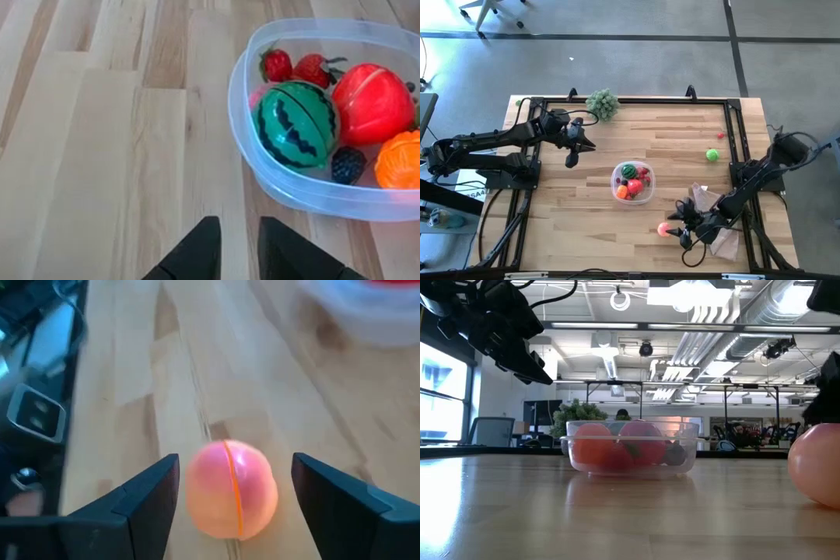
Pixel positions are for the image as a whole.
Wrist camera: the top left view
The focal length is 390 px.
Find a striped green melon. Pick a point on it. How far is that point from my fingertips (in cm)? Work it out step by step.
Where the fingertips would meet: at (246, 237), depth ~ 11.0 cm
Striped green melon: at (297, 126), depth ~ 23.2 cm
Ahead = object depth - fingertip depth = 23.2 - 11.0 = 12.2 cm
Right of the fingertips ~ 4.1 cm
Down from the fingertips ~ -4.4 cm
Distance = sqrt(ahead**2 + right**2 + down**2) = sqrt(12.2**2 + 4.1**2 + (-4.4)**2) = 13.6 cm
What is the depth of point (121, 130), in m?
0.305
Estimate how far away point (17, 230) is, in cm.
25.4
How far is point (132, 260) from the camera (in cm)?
24.7
